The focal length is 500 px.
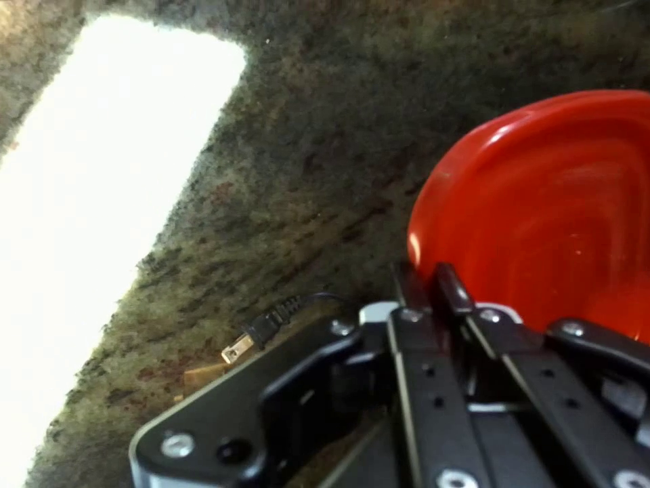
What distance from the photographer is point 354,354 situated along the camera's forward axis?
117 millimetres

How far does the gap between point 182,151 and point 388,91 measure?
11.6cm

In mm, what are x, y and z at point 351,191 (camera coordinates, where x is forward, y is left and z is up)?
(288, -15, 30)

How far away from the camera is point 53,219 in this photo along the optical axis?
24.7 centimetres

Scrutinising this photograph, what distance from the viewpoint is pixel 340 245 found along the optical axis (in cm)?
29.7

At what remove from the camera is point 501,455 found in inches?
3.29

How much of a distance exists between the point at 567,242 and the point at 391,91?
0.415ft

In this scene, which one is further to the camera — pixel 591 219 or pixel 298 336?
pixel 591 219

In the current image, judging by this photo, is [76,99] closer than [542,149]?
No

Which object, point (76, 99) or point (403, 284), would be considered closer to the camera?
point (403, 284)

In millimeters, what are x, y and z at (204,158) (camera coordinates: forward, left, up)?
(259, 62, 45)

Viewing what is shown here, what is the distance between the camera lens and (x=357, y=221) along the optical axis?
0.295m

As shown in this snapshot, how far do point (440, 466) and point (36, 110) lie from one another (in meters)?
0.238

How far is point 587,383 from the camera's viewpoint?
0.111m

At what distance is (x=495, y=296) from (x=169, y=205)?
16.8 cm

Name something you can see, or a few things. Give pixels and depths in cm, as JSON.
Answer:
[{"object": "power plug", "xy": [264, 328], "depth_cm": 27.8}, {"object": "red lid", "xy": [558, 217], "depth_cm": 19.8}]

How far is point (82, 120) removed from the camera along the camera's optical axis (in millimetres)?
237

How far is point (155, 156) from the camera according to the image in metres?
0.252
